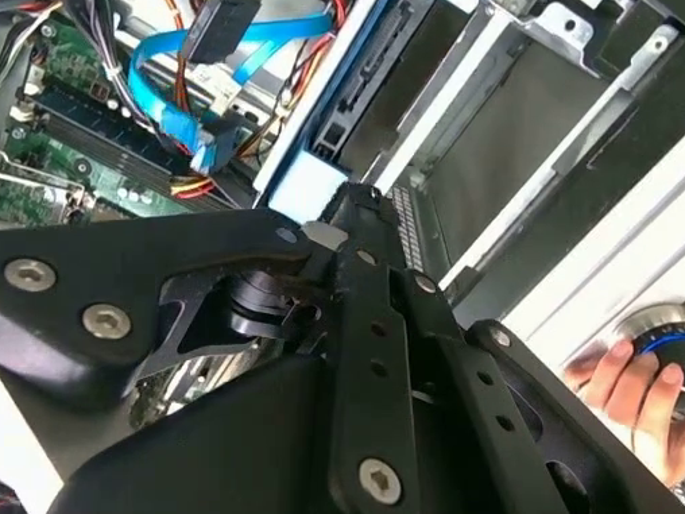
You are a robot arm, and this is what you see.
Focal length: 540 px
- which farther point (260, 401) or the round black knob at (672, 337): the round black knob at (672, 337)
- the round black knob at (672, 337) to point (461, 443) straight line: 384 millimetres
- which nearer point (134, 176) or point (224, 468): point (224, 468)
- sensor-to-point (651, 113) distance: 161 millimetres
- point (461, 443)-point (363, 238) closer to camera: point (461, 443)
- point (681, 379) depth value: 378 millimetres
